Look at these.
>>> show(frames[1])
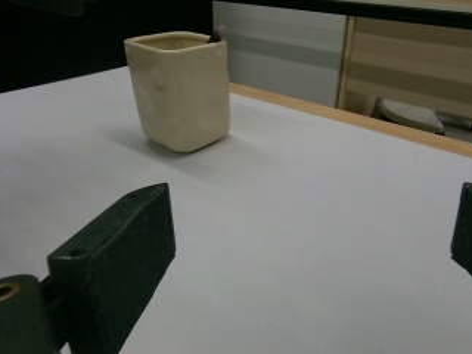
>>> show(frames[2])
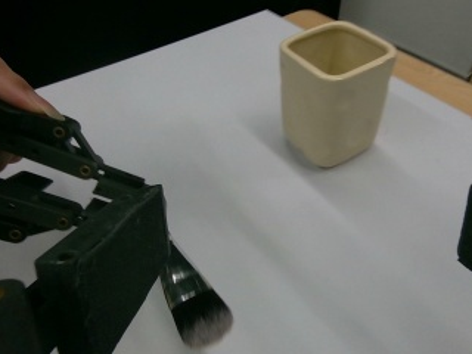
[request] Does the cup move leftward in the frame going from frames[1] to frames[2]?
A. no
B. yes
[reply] A. no
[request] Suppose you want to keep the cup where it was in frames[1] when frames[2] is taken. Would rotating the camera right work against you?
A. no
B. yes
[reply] A. no
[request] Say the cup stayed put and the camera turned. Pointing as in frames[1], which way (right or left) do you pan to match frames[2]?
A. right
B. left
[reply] B. left
